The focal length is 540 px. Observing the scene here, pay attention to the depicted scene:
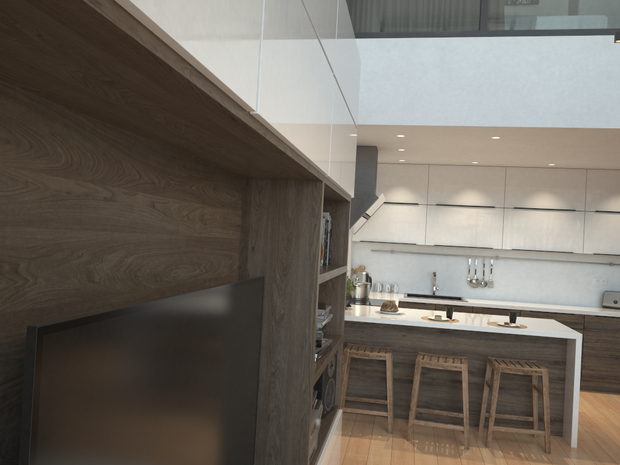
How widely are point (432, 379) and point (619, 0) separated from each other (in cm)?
327

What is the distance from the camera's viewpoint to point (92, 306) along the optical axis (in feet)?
3.67

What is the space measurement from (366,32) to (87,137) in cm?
372

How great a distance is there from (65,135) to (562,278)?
6.34 meters

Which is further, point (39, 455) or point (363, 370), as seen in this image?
point (363, 370)

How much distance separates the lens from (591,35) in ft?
13.4

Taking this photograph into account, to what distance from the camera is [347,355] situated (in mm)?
4184

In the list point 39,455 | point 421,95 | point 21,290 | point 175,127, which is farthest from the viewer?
point 421,95

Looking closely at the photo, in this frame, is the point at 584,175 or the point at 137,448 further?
the point at 584,175

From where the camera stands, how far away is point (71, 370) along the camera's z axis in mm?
833

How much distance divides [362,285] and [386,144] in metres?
1.42

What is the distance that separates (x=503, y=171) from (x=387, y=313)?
261 centimetres

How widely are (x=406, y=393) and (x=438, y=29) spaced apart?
2.98m

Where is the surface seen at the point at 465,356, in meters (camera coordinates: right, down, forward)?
(1.27, 1.01, 4.38)

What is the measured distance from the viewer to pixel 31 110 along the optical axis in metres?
0.91

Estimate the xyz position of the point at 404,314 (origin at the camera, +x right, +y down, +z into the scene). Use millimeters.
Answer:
(805, 702, 4592)

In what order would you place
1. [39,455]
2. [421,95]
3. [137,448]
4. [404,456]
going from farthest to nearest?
1. [421,95]
2. [404,456]
3. [137,448]
4. [39,455]

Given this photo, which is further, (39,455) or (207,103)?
(207,103)

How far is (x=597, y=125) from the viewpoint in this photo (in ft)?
13.2

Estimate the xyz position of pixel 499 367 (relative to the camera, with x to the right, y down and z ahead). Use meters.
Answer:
(1.39, 0.99, 3.93)

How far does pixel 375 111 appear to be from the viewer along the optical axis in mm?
4333

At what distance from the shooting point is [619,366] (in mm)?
5632

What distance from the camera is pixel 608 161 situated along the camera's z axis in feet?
18.0
